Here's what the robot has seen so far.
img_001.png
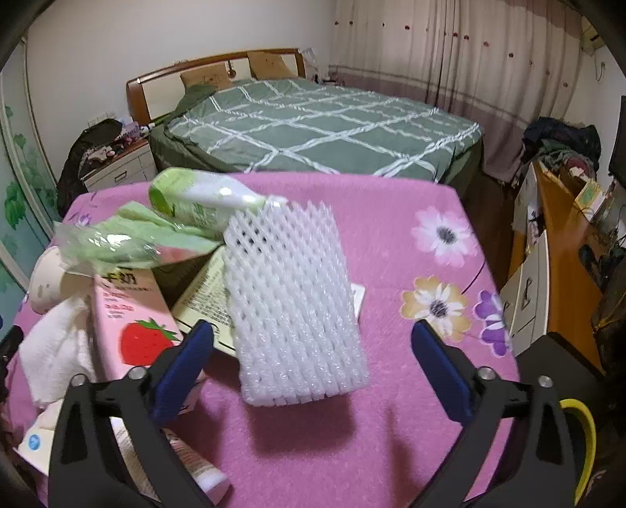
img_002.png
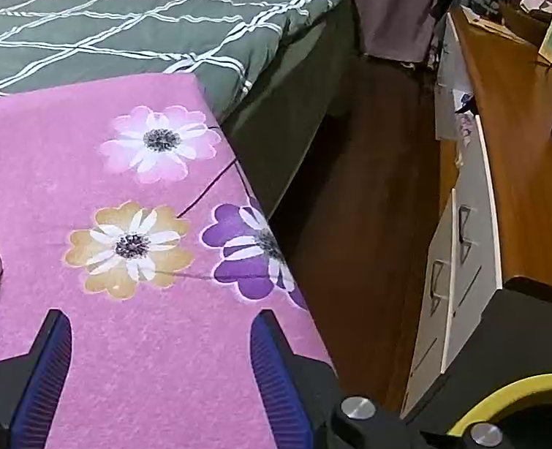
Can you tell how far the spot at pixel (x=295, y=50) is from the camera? 109.5 cm.
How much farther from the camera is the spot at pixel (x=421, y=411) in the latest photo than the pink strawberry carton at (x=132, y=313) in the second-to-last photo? 56.8 cm.
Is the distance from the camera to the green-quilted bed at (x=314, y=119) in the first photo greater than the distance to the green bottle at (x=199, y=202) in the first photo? Yes.
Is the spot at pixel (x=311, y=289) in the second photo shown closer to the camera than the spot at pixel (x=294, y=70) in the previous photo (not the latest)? Yes.
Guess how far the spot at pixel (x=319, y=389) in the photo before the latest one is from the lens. 10.2 cm.
